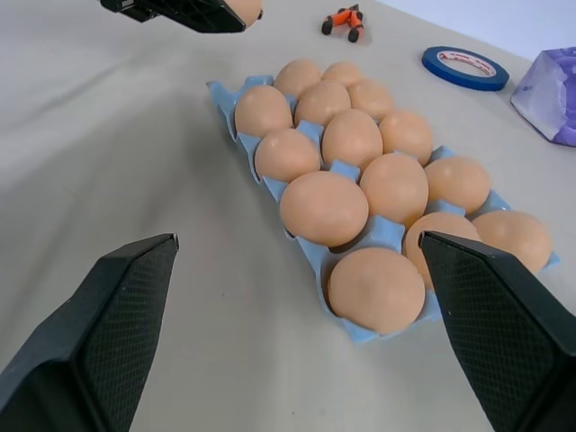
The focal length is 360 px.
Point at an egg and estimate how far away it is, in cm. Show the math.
Position in the image: (322, 204)
Endpoints: (281, 197), (366, 218)
Apparent span = √((366 - 281)² + (218 - 197)²) = 88 px
True span ≈ 4.5 cm
Distance from the camera = focal length · true span / apparent span = 360 · 4.5 / 88 = 18.4 cm
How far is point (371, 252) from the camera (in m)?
0.166
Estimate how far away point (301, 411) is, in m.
0.147
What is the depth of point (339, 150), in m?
0.224
